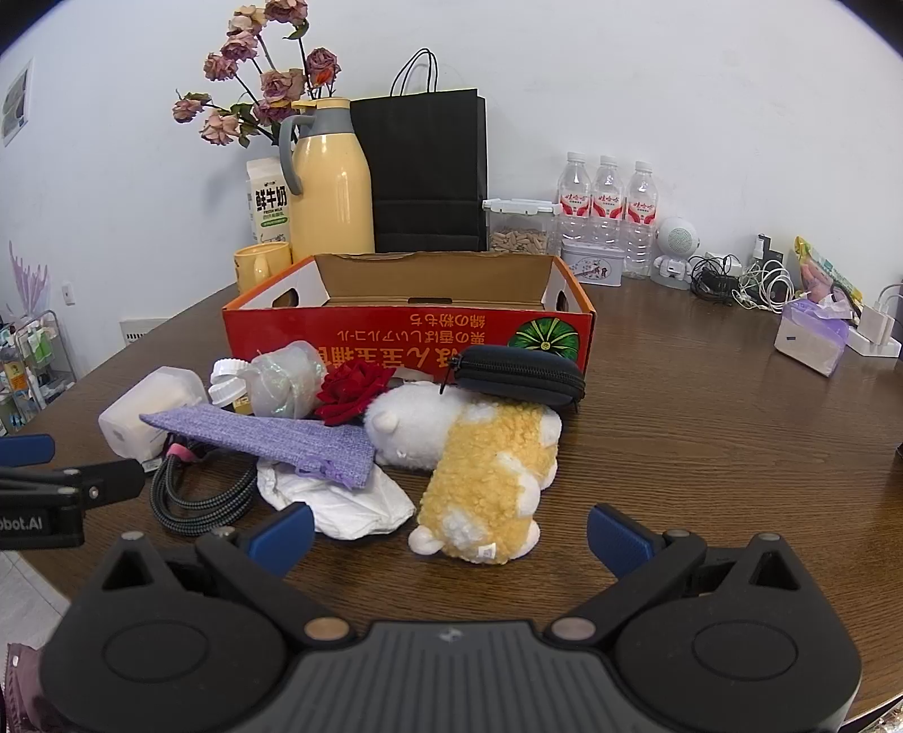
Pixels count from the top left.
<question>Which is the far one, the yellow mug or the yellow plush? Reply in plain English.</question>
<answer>It would be the yellow mug.</answer>
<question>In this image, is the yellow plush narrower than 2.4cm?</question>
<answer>No</answer>
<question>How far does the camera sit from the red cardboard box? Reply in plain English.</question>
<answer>The camera is 32.5cm from the red cardboard box.</answer>
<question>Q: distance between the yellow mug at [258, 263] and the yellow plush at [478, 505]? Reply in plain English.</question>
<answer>~53.8cm</answer>
